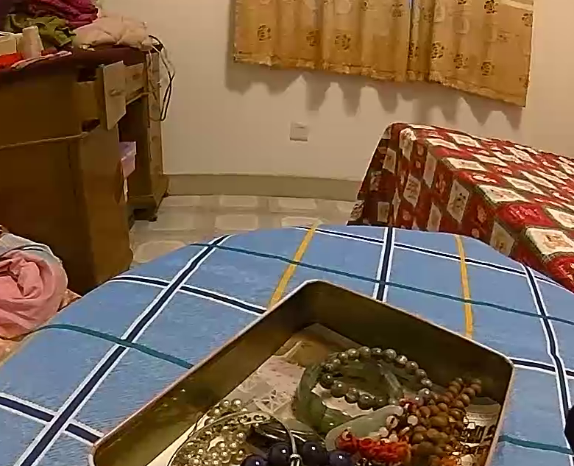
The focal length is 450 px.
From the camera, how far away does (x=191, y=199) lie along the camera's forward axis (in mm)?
2263

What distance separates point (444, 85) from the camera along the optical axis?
2.08 metres

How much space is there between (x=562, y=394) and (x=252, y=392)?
0.766ft

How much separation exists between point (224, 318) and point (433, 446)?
17.9 centimetres

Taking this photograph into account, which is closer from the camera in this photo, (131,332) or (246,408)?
(246,408)

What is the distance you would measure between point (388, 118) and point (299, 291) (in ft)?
6.99

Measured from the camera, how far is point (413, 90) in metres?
2.20

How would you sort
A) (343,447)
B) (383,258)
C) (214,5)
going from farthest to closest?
(214,5), (383,258), (343,447)

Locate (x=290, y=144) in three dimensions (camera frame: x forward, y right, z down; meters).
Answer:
(2.294, 0.025, -0.454)

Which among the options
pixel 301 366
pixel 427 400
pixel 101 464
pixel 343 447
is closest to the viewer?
pixel 101 464

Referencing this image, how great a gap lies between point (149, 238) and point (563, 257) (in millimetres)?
1608

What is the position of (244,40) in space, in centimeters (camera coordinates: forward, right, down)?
(199.1, -16.1, -91.8)

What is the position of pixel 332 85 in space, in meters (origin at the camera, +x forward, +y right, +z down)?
(2.175, 0.241, -0.746)

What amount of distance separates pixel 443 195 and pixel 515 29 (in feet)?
5.44

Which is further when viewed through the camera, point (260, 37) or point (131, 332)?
point (260, 37)

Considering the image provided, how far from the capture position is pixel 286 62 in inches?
80.78

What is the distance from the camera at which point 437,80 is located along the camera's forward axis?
204.0 cm

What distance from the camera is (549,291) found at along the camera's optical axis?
16.21 inches

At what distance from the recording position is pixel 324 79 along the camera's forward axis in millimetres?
2161

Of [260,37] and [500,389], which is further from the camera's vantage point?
[260,37]

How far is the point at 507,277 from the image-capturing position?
425 mm

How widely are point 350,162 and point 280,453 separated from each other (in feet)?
7.34

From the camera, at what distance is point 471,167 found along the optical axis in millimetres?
946
